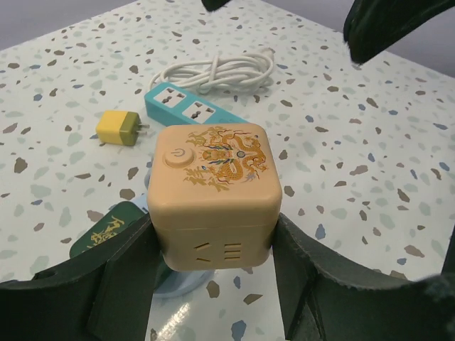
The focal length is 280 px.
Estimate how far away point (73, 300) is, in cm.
6.0
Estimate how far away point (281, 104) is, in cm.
43.7
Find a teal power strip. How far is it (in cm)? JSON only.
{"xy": [171, 106], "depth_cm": 36.8}
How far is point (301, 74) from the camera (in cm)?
49.2
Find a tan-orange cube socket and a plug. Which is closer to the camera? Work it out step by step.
Tan-orange cube socket: at (214, 198), depth: about 11.0 cm
Plug: at (119, 127), depth: about 34.4 cm
Compare the depths: 11.0 < 34.4
Answer: tan-orange cube socket
